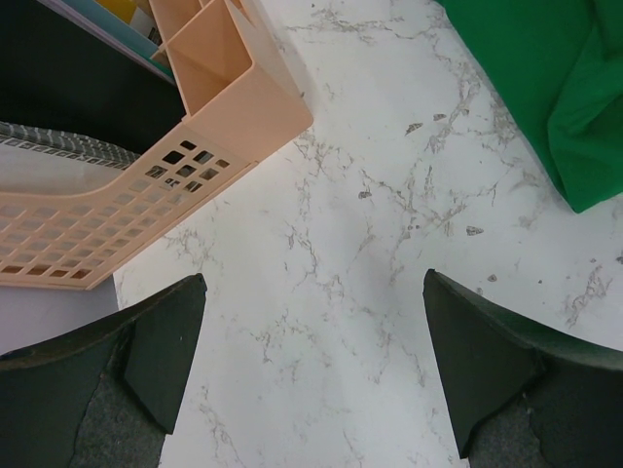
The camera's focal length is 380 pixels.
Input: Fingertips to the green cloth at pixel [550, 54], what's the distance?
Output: roughly 228mm
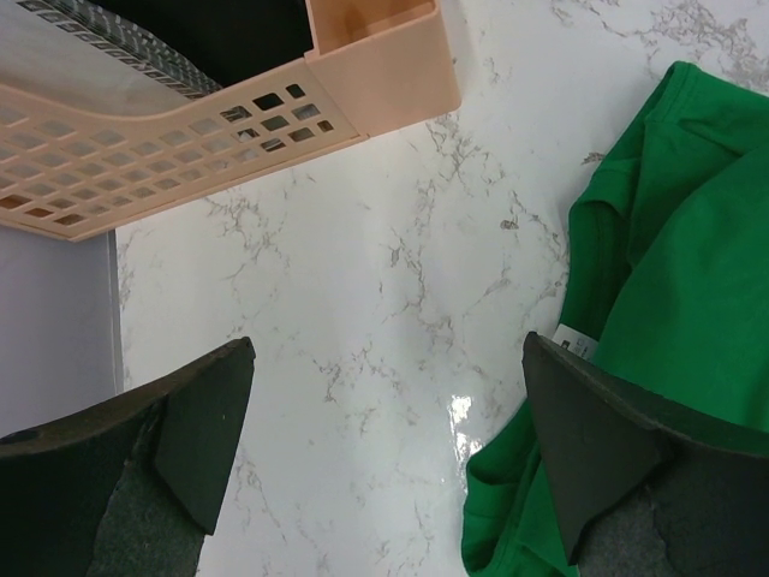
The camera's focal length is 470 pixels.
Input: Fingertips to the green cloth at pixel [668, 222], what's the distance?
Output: roughly 158mm
